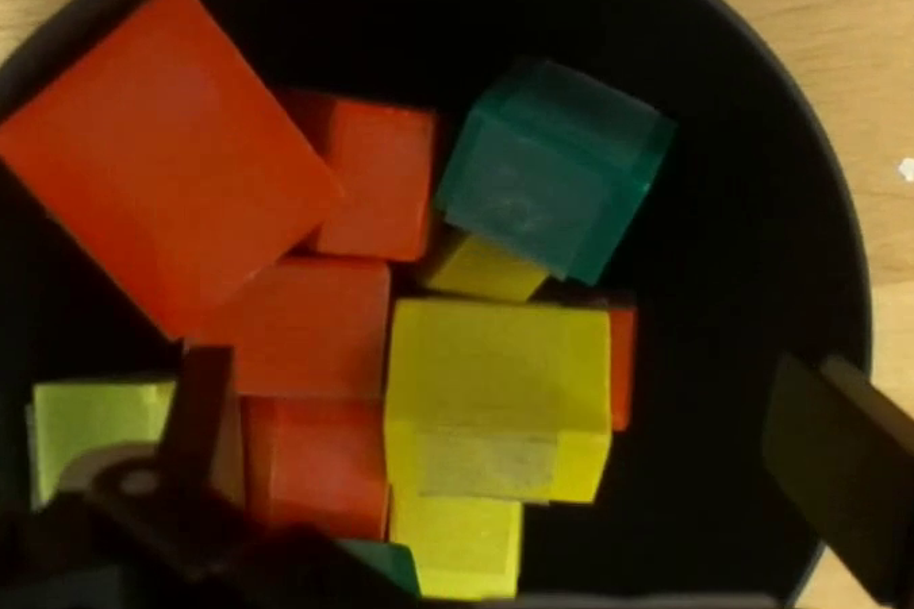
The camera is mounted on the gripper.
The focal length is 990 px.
width (the green block at pixel (553, 180)) ... 4 cm
estimated depth of the green block at pixel (553, 180) ... 18 cm
distance camera to the yellow block at pixel (499, 376) ... 19 cm
sensor-to-red block at pixel (168, 165) distance ... 16 cm
estimated depth of the yellow-green block at pixel (89, 421) ... 19 cm
